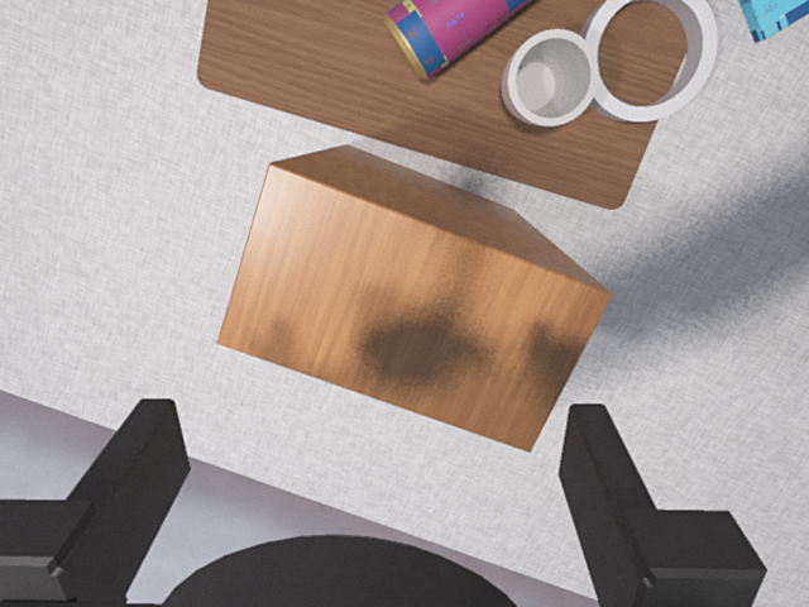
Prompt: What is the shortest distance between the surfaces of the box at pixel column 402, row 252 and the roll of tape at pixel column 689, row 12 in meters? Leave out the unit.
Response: 0.10

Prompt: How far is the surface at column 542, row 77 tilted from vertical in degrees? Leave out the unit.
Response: 90

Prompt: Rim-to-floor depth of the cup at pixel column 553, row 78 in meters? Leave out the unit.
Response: 0.07

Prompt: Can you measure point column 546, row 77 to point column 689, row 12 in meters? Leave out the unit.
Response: 0.11

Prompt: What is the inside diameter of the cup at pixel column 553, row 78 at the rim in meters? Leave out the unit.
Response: 0.05

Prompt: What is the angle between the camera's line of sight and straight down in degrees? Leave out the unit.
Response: 18

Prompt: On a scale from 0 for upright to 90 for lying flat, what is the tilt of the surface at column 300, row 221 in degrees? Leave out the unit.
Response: 90

